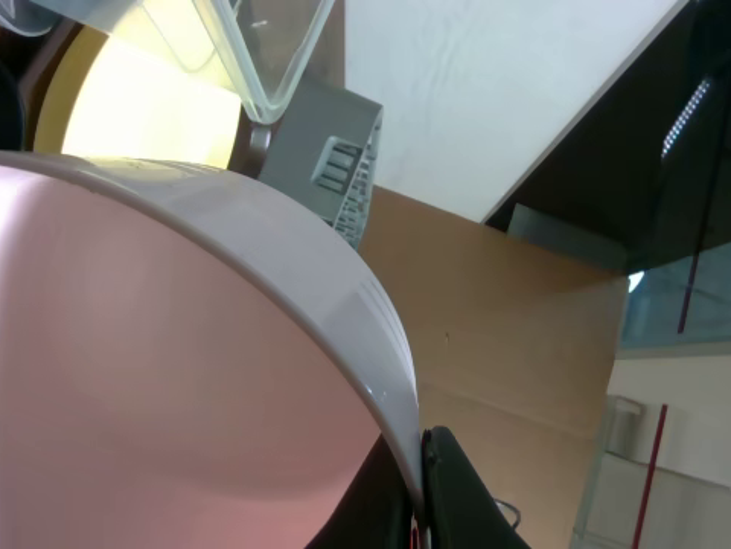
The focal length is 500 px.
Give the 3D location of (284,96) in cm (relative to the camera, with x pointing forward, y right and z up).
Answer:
(20.1, -3.2, 7.1)

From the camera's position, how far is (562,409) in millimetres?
1133

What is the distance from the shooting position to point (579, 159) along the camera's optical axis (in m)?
0.893

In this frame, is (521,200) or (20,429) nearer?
(20,429)

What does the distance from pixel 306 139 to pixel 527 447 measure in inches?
35.10

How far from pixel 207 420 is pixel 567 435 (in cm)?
116.2

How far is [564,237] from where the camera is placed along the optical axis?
1200 millimetres

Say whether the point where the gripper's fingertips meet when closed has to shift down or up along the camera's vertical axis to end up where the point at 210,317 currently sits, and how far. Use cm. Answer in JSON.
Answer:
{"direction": "up", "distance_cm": 2.3}

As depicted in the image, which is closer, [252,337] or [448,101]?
[252,337]

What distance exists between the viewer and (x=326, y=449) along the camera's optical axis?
134 millimetres

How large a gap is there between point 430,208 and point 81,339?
1.106 metres

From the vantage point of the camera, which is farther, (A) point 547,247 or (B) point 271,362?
(A) point 547,247

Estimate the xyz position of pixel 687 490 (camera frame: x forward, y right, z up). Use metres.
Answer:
(2.178, 1.515, -1.016)

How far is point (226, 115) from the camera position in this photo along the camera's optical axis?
1.210 feet

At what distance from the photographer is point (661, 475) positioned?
233.3cm

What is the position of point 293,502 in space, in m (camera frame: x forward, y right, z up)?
(0.134, -0.019, -0.061)

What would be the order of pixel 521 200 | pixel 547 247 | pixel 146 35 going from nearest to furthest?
1. pixel 146 35
2. pixel 521 200
3. pixel 547 247

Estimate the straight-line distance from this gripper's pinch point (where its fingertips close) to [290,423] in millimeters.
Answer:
52

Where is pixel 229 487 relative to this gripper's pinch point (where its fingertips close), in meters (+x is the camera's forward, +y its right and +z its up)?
(0.045, -0.045, -0.025)

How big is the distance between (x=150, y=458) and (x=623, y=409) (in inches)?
117.29

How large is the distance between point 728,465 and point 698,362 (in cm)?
45.9

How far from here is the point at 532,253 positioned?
46.73 inches

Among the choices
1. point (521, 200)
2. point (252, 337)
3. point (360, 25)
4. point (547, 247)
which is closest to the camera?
point (252, 337)

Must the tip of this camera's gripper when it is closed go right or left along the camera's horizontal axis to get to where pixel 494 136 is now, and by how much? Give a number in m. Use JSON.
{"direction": "right", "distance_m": 0.214}

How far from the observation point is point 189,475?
140 mm

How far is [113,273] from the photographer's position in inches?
4.78

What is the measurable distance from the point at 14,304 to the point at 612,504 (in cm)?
314.6
